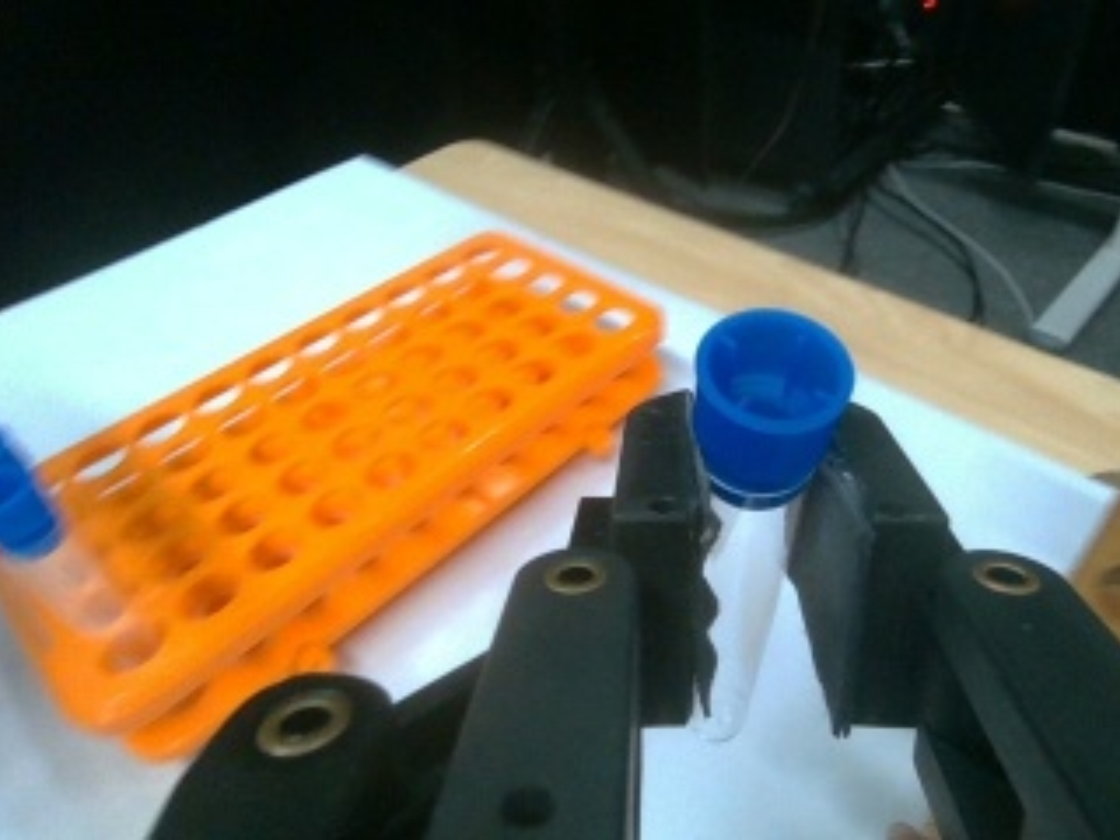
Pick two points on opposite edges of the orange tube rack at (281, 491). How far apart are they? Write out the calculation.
True size ~ 23.9 cm
Edges: (34, 659), (622, 293)
Size in the image = sqrt((622 - 34)**2 + (659 - 293)**2) = 693 px
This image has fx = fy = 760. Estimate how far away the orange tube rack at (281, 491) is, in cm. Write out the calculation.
Distance = focal length * true size / size in the image = 760 * 23.9 / 693 = 26.2 cm
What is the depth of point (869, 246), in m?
1.632
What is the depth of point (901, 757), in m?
0.237
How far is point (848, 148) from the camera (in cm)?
169.2
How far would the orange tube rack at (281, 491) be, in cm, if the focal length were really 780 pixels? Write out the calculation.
Distance = focal length * true size / size in the image = 780 * 23.9 / 693 = 26.9 cm
